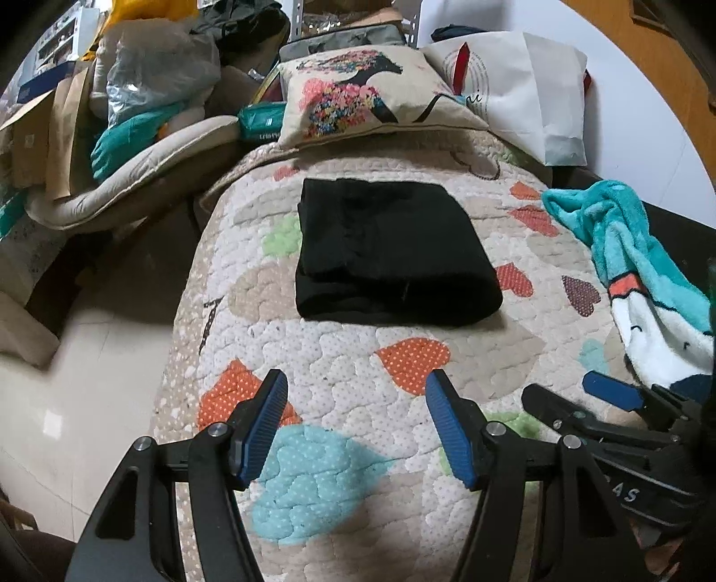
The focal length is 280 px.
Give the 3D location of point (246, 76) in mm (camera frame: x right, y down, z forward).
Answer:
(-339, -692, 585)

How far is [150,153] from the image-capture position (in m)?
0.350

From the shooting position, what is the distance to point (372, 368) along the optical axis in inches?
8.12

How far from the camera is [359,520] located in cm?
13.0

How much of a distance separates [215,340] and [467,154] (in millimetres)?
547

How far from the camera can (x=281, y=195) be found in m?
0.373

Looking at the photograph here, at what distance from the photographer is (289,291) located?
251mm

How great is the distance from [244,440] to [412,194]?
291mm

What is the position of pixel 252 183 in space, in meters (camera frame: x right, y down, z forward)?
(-0.175, -0.197, 0.409)

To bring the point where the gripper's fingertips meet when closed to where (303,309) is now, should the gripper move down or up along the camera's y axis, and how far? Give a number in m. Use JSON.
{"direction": "up", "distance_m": 0.028}

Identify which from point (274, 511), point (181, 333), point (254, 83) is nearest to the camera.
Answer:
point (274, 511)

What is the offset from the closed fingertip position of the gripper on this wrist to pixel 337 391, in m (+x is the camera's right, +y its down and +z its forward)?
(-0.014, 0.030, 0.060)

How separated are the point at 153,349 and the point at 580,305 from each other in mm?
878

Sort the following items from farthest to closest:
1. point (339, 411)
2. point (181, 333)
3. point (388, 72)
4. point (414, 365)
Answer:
point (388, 72), point (181, 333), point (414, 365), point (339, 411)

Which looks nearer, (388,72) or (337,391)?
(337,391)

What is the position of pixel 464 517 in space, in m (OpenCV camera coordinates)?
(0.070, 0.141, 0.128)

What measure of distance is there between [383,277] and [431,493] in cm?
16.1

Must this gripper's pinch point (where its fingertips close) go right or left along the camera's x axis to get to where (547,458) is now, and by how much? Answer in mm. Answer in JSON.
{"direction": "right", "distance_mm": 60}

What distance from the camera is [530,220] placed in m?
0.371

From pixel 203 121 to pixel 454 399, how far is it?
595mm

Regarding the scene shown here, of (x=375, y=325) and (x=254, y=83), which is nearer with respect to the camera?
(x=375, y=325)

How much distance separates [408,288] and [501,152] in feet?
1.821

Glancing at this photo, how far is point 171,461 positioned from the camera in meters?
0.061

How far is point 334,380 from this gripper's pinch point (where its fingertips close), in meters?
0.072

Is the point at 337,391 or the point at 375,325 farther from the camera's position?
the point at 375,325

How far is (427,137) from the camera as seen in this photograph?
19.61 inches

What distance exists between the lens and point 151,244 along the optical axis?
851 mm
